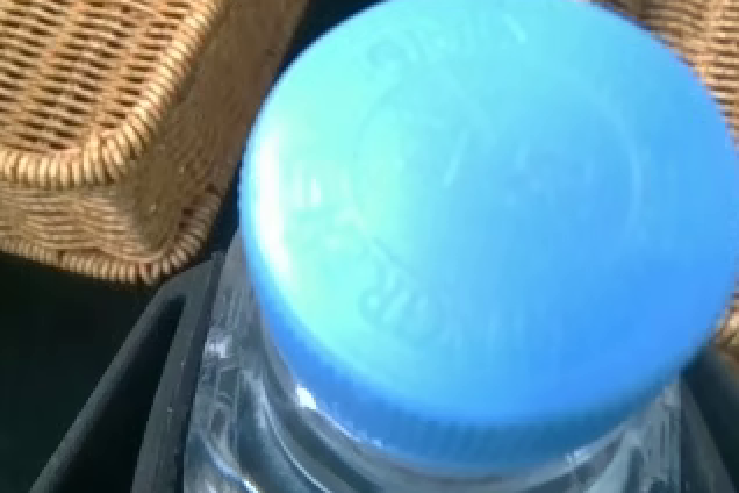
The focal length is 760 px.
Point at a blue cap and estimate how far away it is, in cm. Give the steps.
Location: (496, 194)
Opposite edges: (385, 3), (601, 435)
Span in pixels = √((601 - 385)² + (435 - 3)²) = 483 px
Physical span ≈ 4.8 cm
Depth = focal length × physical span / span in pixels = 760 × 4.8 / 483 = 7.6 cm
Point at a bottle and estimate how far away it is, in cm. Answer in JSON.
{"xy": [479, 280], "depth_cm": 6.7}
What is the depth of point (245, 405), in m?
0.10
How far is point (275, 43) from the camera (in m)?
0.26
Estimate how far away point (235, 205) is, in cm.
25.9
